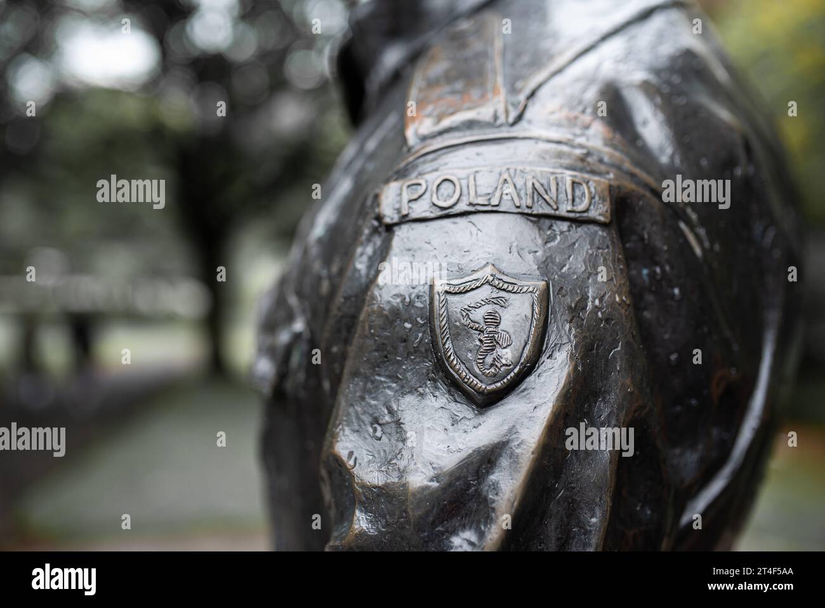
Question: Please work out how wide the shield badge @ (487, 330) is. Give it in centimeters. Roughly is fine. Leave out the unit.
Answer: 6

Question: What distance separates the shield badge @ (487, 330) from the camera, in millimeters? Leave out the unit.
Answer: 644

